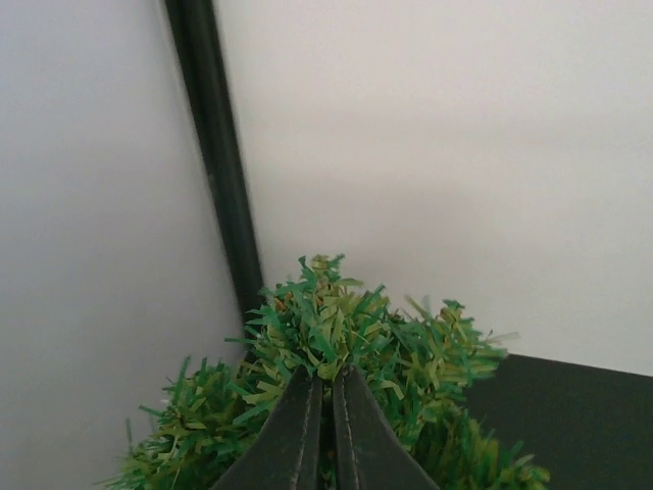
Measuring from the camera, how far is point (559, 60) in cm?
28.0

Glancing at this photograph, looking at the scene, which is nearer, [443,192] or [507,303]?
[443,192]

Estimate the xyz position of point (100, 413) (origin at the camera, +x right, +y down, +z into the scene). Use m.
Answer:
(-0.170, 0.124, 0.296)

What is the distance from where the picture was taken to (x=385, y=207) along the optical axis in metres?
0.389

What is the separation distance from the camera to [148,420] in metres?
0.358

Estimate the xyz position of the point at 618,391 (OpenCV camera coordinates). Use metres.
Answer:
(0.315, 0.156, 0.429)

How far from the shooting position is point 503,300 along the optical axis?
42.4 cm

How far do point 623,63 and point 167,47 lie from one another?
0.337m

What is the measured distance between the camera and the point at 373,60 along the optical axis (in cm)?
30.9

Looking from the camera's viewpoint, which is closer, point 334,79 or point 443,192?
point 334,79

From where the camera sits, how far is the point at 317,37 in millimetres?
308

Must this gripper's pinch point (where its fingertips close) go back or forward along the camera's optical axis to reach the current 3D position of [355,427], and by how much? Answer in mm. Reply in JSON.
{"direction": "back", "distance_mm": 33}

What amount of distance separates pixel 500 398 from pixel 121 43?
472 mm

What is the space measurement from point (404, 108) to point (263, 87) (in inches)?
4.78

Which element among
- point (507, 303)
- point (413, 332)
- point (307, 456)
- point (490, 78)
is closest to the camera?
point (307, 456)

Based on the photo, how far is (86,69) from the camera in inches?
9.76

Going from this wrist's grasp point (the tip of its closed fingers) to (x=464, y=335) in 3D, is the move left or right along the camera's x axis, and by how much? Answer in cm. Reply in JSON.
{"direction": "right", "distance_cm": 4.6}

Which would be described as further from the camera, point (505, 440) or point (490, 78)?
point (505, 440)

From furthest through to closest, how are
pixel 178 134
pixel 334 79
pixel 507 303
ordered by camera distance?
pixel 507 303
pixel 178 134
pixel 334 79

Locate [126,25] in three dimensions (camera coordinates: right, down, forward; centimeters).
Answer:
(-14.0, -15.4, 27.5)

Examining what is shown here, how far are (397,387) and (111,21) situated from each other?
290 millimetres

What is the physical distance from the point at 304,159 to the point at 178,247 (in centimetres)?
14.4

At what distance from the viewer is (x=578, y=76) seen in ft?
0.928

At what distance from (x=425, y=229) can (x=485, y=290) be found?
0.323ft

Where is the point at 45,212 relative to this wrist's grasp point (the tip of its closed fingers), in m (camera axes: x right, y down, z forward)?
(-0.166, -0.053, 0.137)

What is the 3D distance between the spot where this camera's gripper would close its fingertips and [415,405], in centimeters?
3.9

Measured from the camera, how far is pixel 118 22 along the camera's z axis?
26.9 cm
